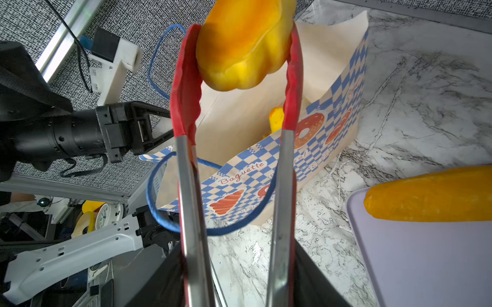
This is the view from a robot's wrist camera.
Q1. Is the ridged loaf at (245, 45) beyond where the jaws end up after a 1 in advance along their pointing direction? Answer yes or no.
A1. Yes

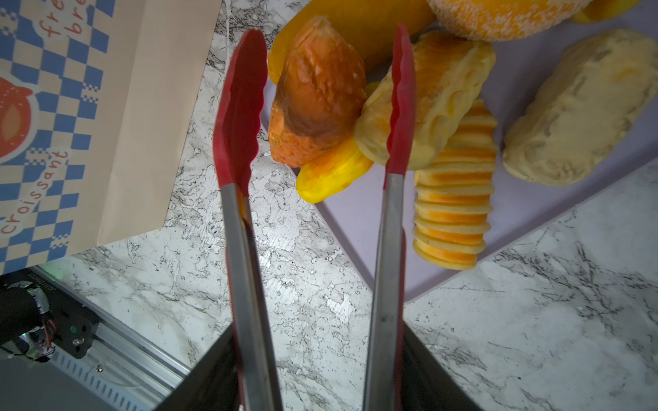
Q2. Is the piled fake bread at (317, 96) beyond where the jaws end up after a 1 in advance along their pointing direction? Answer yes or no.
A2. Yes

